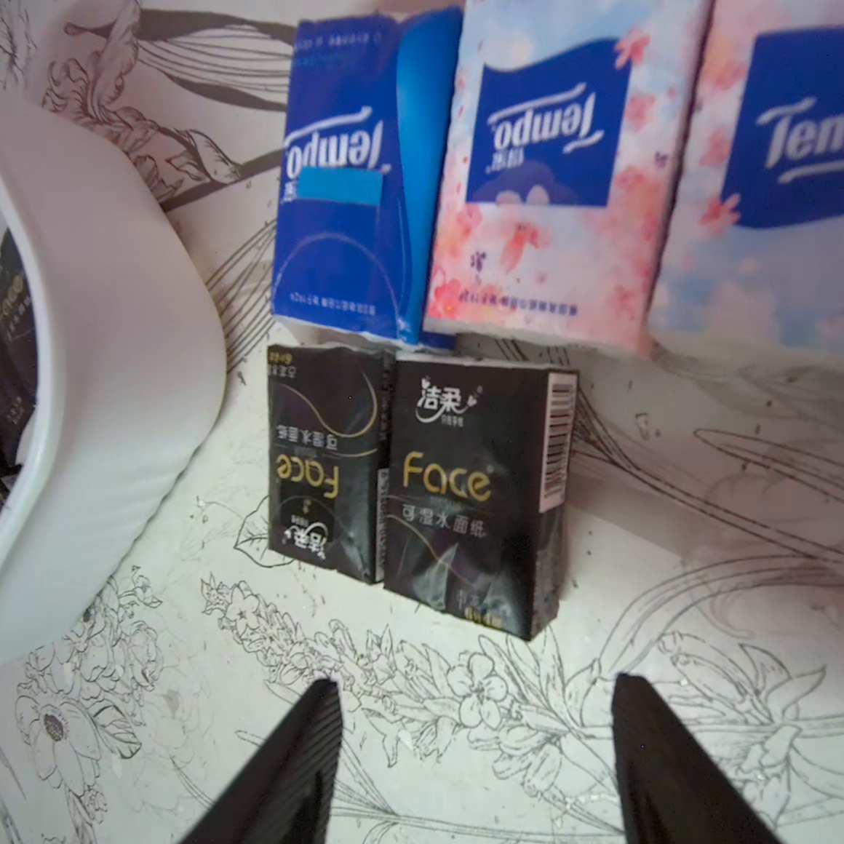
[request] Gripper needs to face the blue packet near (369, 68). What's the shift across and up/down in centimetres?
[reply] Left: 2.7 centimeters, up: 10.8 centimeters.
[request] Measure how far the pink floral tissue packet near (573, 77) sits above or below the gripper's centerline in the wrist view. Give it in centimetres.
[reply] Up: 10.3 centimeters.
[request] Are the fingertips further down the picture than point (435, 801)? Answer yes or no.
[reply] No.
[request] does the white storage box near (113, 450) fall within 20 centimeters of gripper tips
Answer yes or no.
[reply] Yes.
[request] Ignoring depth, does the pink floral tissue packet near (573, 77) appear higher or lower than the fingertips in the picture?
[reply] Higher.
